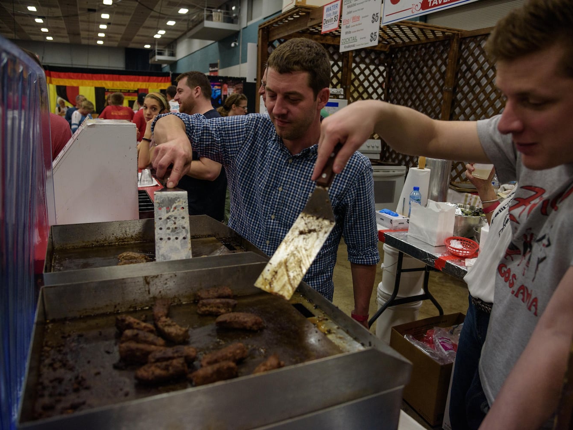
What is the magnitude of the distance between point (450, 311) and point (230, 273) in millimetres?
3249

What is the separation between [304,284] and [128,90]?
12.4 meters

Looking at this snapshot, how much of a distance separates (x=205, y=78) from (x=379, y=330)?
283cm

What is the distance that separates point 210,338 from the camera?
1.04 metres

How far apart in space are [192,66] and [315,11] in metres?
13.6

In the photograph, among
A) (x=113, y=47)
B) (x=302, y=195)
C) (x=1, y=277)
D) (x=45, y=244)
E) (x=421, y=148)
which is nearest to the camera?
(x=1, y=277)

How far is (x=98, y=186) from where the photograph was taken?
7.00ft

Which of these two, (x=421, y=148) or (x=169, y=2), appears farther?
(x=169, y=2)

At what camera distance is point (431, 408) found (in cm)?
242

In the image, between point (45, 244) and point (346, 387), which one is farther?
point (45, 244)

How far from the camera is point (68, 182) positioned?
2.07 m

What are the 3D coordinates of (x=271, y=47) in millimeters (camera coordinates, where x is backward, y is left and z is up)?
(-5992, 217, 2410)

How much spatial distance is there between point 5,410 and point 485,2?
248 inches

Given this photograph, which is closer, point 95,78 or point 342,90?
point 342,90

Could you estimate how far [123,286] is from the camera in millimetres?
1114

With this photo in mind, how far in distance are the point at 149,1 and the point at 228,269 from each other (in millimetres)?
12876

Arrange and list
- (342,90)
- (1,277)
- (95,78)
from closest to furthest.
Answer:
(1,277), (342,90), (95,78)

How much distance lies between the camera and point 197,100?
4016mm

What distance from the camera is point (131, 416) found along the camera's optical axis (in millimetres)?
635

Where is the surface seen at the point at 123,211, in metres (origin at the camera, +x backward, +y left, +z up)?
(-2.19, 0.86, 0.02)

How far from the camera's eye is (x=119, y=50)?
21.8 metres

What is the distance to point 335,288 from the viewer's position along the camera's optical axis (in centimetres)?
425

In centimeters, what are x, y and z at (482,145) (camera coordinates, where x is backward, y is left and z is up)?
(-108, -51, 18)
